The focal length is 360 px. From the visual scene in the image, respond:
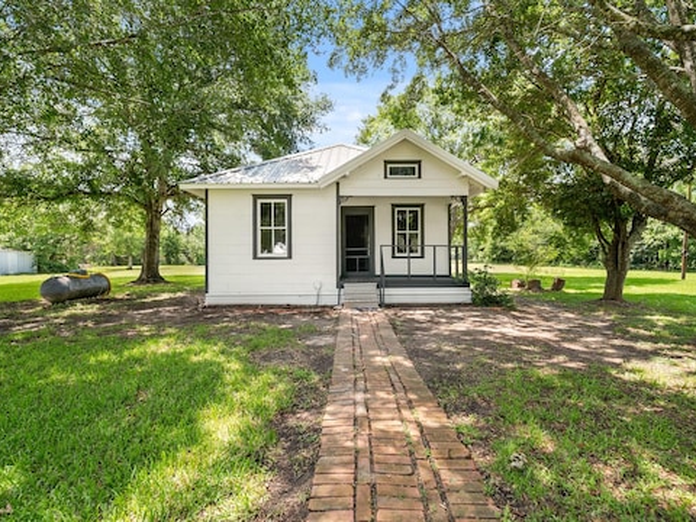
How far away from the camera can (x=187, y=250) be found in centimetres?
4852

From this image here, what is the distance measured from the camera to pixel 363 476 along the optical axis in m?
2.39

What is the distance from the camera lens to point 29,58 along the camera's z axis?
6.52 m

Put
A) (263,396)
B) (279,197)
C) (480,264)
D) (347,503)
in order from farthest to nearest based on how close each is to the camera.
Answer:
(480,264) → (279,197) → (263,396) → (347,503)

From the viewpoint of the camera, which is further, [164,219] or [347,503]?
[164,219]

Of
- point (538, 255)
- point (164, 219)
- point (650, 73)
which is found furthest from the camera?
point (164, 219)

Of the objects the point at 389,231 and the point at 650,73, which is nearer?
the point at 650,73

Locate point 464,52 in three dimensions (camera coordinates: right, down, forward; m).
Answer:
(2.83, -5.02, 8.65)

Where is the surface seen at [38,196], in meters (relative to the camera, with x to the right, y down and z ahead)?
(-12.35, -2.57, 14.75)

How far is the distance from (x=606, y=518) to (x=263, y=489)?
6.71 feet

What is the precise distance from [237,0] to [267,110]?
823 cm

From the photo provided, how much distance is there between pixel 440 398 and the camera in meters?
3.72

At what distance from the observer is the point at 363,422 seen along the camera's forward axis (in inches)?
124

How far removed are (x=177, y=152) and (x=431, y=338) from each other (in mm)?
10140

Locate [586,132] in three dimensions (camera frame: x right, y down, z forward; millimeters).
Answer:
(4473, -2400, 6652)

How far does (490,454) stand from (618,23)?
6.09m

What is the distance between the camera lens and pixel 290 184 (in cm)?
975

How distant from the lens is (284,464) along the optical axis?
8.50 ft

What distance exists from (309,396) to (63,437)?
2.08 m

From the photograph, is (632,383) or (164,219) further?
(164,219)

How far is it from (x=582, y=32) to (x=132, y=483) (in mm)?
9721

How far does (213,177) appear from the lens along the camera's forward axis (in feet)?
33.6

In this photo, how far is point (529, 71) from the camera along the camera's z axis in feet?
23.5
